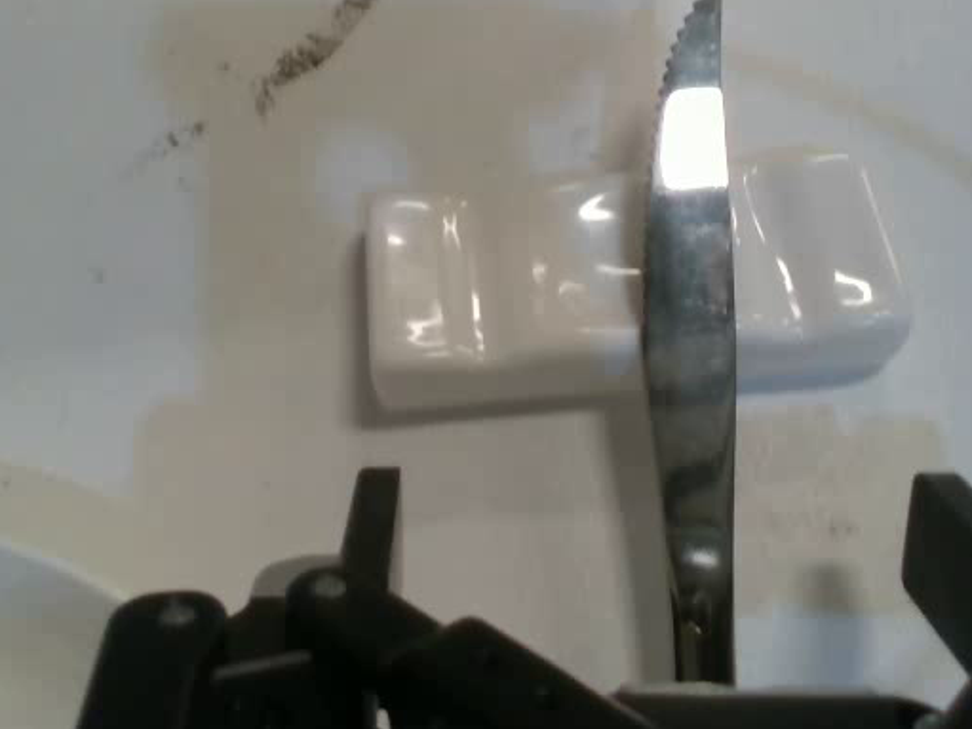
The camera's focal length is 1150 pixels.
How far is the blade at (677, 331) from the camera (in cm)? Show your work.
Physical size ≈ 1.7 cm
Endpoints: (643, 331), (733, 331)
Size in the image = 733 - 643 = 90 px
Depth = focal length × physical size / size in the image = 1150 × 1.7 / 90 = 21.7 cm
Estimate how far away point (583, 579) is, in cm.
22.4
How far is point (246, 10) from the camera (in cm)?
27.4
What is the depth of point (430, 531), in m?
0.23
